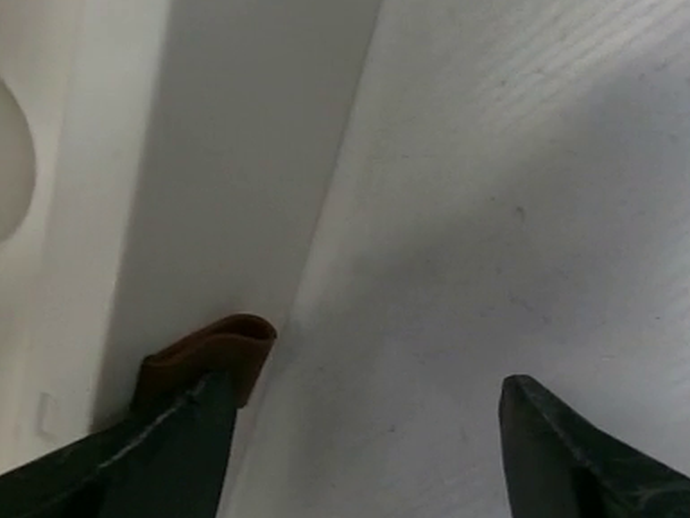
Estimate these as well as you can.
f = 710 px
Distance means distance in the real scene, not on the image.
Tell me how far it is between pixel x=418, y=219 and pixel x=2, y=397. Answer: 0.145 meters.
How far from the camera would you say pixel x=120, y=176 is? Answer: 0.125 meters.
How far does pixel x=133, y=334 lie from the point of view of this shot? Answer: 0.135 meters.
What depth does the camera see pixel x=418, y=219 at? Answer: 0.166 meters.
